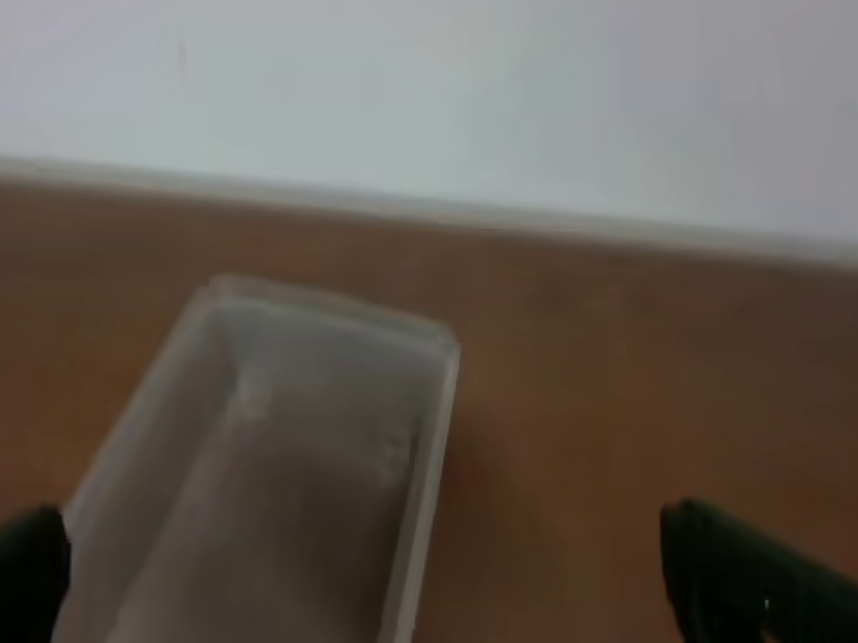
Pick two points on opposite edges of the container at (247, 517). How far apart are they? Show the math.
Actual size ~ 21.4 cm
Opposite edges: (102, 452), (433, 506)
Size in the image = sqrt((433 - 102)**2 + (506 - 452)**2) = 335 px
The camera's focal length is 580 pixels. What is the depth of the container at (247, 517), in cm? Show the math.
Depth = focal length * actual size / size in the image = 580 * 21.4 / 335 = 37.1 cm
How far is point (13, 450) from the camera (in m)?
0.422
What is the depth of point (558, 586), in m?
0.390
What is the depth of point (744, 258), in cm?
62.6
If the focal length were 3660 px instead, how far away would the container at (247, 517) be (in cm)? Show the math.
Depth = focal length * actual size / size in the image = 3660 * 21.4 / 335 = 233.8 cm
